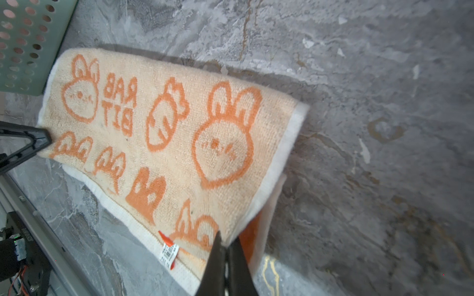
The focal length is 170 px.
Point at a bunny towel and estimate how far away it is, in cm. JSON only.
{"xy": [175, 139], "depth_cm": 12.6}
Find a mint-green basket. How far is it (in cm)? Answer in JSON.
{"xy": [35, 21], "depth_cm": 22.2}
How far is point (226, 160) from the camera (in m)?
0.101
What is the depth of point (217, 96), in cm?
10.8
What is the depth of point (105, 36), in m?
0.204
